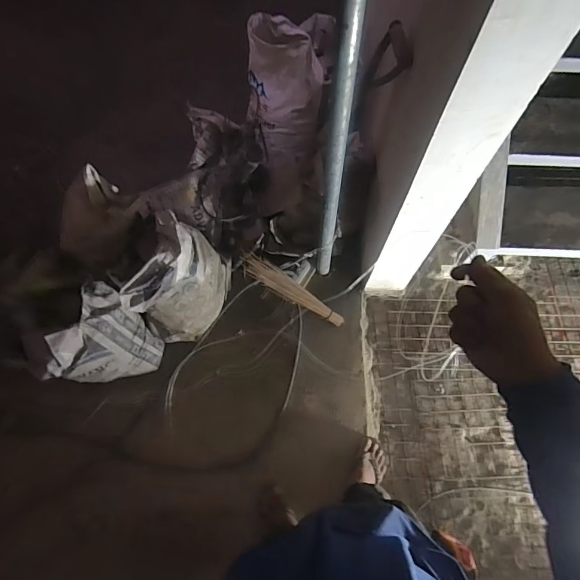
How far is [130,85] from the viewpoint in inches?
79.86

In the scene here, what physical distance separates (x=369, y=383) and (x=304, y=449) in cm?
33.0

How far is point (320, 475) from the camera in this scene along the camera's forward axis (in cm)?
135.6

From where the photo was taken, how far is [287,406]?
1438 millimetres

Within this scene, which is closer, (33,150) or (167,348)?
(167,348)

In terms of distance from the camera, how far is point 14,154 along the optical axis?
1.730 meters

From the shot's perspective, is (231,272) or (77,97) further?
(77,97)

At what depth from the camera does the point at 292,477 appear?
134.4 cm

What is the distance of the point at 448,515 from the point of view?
1.328 meters

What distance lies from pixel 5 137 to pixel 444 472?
218.1 centimetres

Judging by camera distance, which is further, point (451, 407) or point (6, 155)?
point (6, 155)

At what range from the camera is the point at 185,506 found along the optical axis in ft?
4.277

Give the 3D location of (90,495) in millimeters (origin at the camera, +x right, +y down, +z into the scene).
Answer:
(-665, 685, 1341)

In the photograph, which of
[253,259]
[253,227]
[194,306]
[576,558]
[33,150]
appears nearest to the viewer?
[576,558]

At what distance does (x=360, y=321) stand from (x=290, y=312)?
27.1 cm

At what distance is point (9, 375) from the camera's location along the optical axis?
1.350m

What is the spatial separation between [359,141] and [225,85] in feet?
3.751

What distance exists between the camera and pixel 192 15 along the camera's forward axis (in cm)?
203.5

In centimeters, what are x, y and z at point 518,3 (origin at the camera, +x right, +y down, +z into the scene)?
(33.3, -41.7, 58.6)

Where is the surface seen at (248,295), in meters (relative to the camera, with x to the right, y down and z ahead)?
(-0.158, 0.019, 1.525)

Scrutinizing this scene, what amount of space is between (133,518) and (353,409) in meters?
0.804

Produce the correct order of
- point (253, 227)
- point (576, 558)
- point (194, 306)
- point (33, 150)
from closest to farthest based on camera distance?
point (576, 558)
point (194, 306)
point (253, 227)
point (33, 150)

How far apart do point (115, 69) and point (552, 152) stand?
6.528ft
